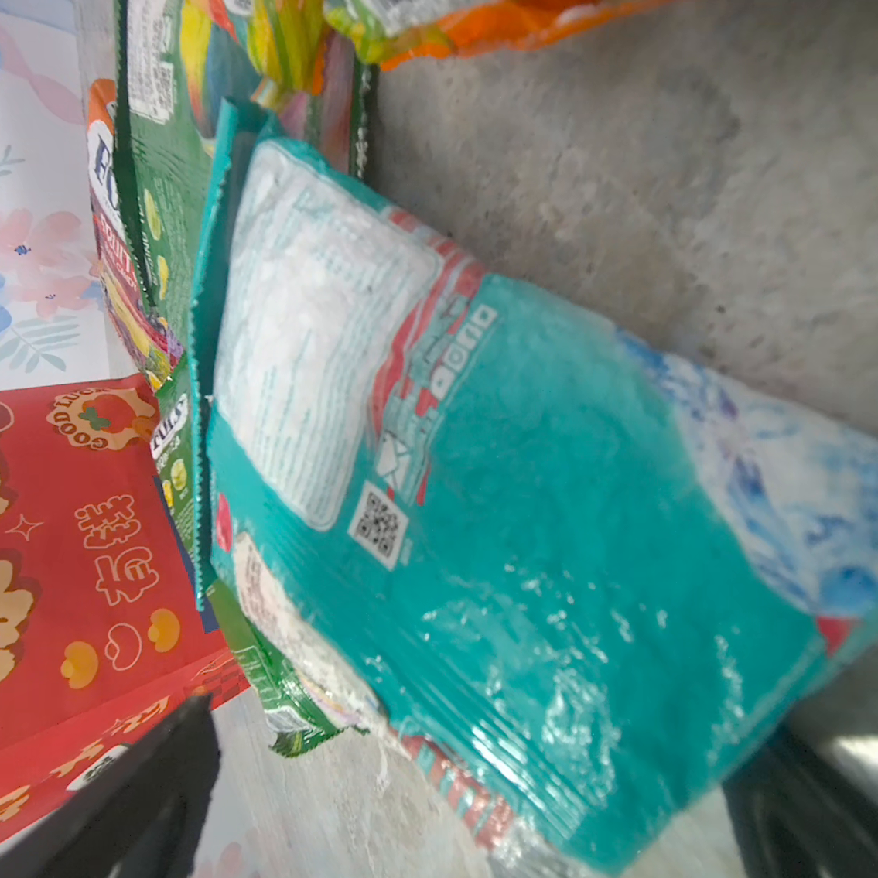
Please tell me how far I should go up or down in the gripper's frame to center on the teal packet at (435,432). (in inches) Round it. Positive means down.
-2

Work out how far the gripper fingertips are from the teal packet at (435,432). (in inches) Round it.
2

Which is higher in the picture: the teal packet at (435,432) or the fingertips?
the teal packet at (435,432)

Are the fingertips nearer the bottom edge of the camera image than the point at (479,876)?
no

